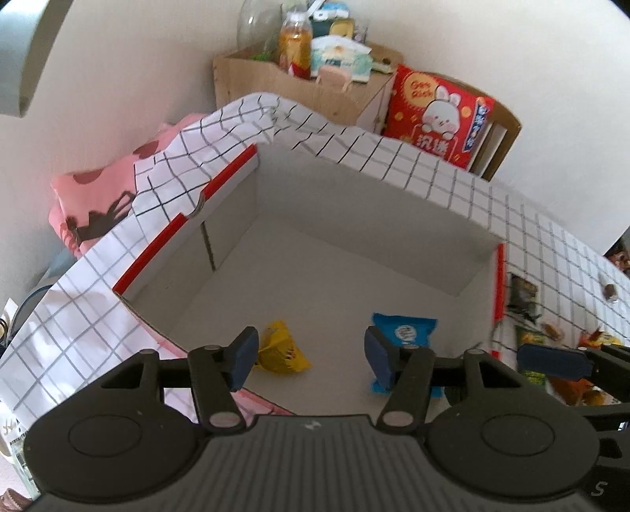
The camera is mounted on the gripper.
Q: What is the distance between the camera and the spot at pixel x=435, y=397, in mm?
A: 240 mm
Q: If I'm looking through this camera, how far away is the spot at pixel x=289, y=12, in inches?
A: 16.4 in
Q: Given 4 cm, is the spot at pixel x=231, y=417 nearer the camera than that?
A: no
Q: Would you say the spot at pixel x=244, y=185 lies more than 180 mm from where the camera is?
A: yes
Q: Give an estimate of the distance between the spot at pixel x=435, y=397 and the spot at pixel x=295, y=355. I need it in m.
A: 0.140 m
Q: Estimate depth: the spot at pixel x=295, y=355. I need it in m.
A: 0.258 m
